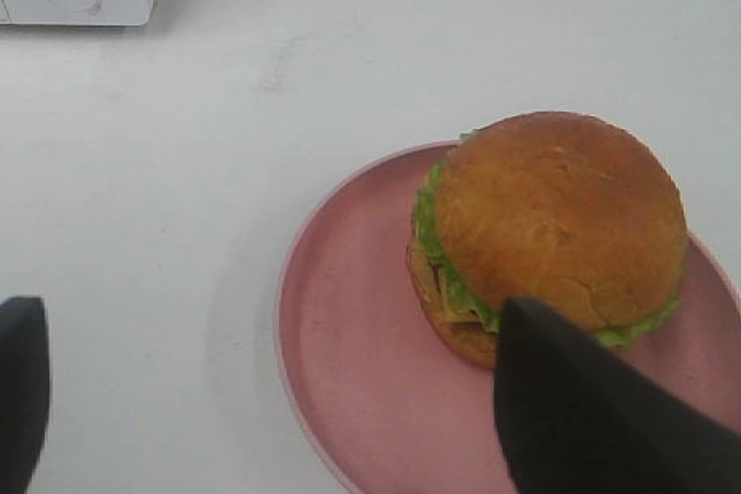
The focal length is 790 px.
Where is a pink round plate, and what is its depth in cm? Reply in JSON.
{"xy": [362, 351], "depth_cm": 37.2}
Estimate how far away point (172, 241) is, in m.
0.428
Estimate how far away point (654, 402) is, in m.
0.089
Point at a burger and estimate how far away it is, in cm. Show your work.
Pixel: (553, 231)
Edges: (409, 255), (685, 215)
Apparent size = √((685 - 409)² + (255 - 215)²) = 279 px
True size ≈ 11.4 cm
Distance from the camera = focal length · true size / apparent size = 790 · 11.4 / 279 = 32.3 cm
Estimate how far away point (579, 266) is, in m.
0.303
